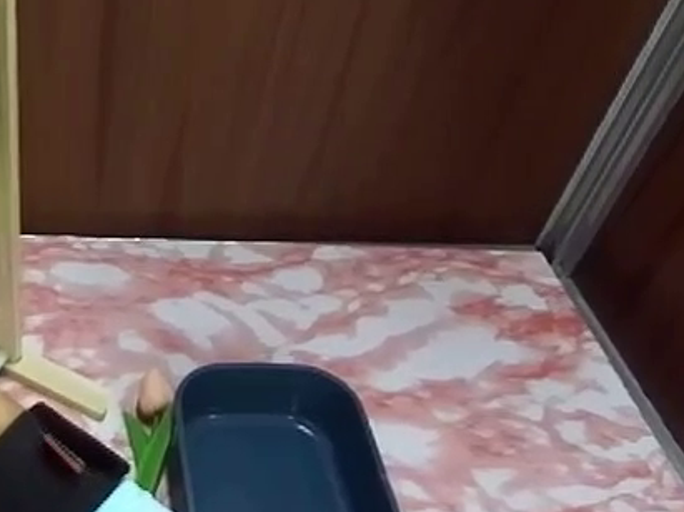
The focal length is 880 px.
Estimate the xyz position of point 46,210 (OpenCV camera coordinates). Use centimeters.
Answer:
(-32.9, -5.2, 96.2)

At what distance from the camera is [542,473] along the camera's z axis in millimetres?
887

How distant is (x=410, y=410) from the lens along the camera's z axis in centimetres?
89.8

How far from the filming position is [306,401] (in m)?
0.797

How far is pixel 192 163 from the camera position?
0.971 meters

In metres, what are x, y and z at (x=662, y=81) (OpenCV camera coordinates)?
(0.305, -0.176, 1.027)

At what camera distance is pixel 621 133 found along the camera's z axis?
1.067 metres

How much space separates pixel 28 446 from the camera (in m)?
0.341

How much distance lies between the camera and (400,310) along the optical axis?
1004 millimetres

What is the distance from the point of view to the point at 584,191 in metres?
1.114

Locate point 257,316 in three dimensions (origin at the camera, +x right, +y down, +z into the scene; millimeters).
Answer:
(-88, 63, 941)

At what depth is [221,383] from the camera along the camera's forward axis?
79.0 centimetres
